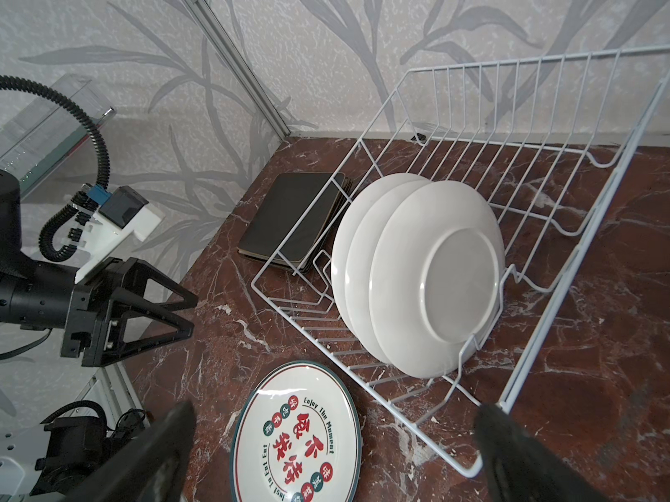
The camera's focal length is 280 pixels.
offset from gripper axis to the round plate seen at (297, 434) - 42 mm left / 296 mm down
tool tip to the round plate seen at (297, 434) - 350 mm
